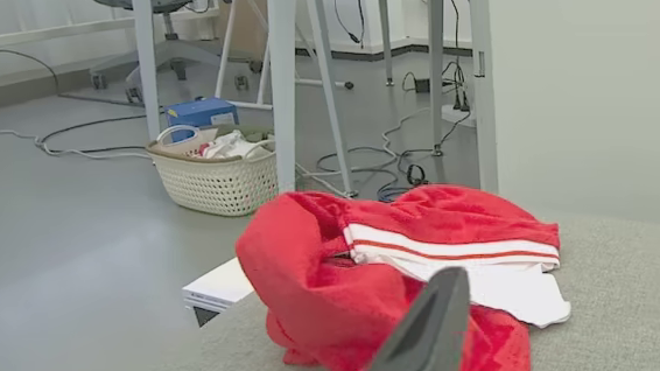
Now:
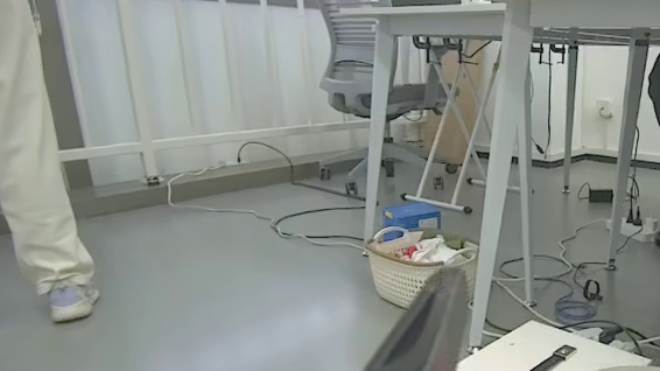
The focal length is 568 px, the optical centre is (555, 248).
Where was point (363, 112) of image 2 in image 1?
[131, 2]
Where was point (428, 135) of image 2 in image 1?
[221, 29]
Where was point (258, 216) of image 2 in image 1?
[20, 136]
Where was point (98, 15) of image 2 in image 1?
out of view
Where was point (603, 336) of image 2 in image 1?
hidden
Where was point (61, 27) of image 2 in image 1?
out of view
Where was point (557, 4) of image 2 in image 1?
out of view
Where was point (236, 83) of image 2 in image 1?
out of view
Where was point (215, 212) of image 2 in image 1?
out of view
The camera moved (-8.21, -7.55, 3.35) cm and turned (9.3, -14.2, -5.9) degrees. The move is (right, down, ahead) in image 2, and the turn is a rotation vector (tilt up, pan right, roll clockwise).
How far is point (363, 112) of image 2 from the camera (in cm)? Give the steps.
Match in image 1: (131, 2)
Lens distortion: too large to triangulate
Depth by eye ≈ 252.6 cm
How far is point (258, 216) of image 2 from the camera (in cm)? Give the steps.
Match in image 1: (20, 136)
Lens distortion: too large to triangulate
Depth by eye ≈ 240.5 cm
